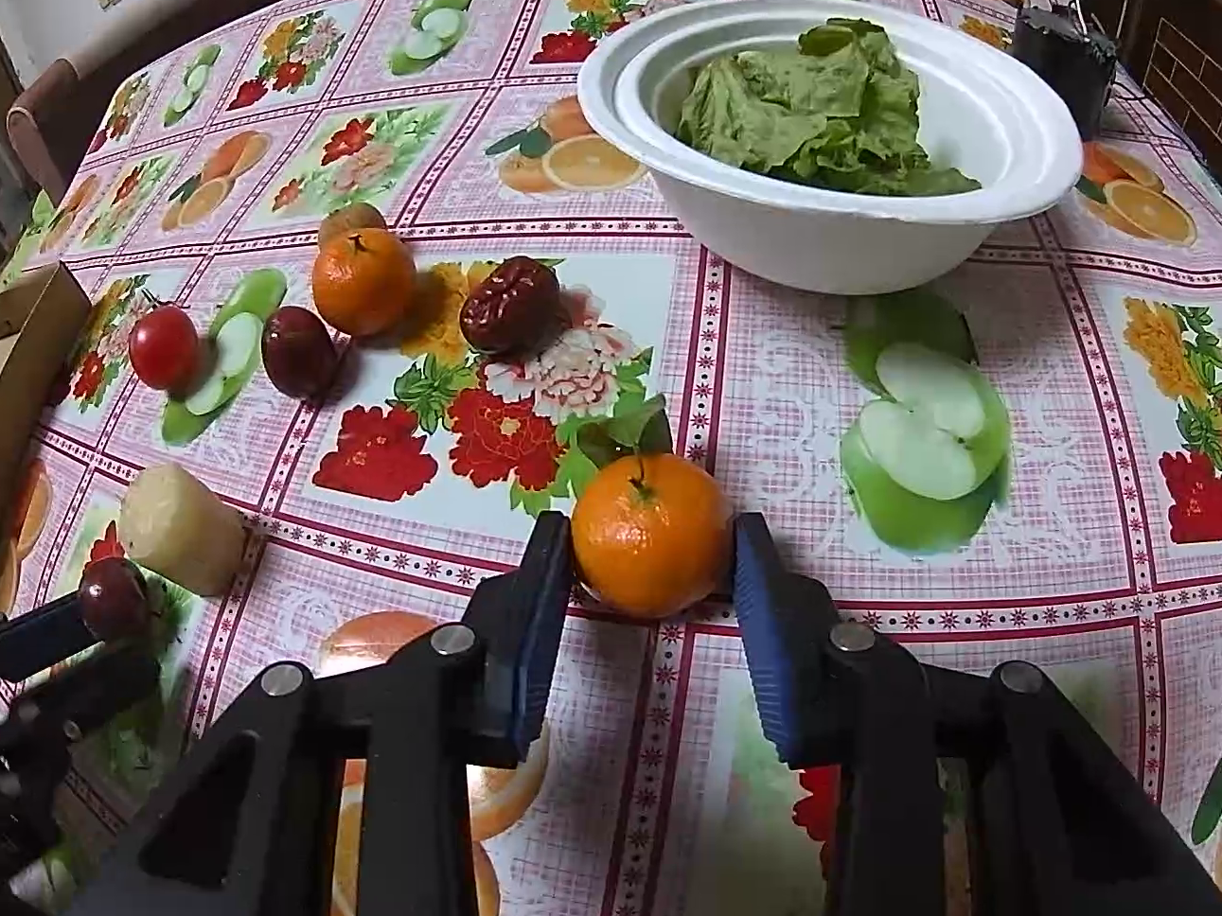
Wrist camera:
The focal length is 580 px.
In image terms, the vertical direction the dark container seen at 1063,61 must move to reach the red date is down.
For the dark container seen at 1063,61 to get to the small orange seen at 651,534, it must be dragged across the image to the left.
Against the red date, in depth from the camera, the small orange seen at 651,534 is closer.
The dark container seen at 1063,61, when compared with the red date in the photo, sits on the right.
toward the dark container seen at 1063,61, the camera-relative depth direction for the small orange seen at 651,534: farther
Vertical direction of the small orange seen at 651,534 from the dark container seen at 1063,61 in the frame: down
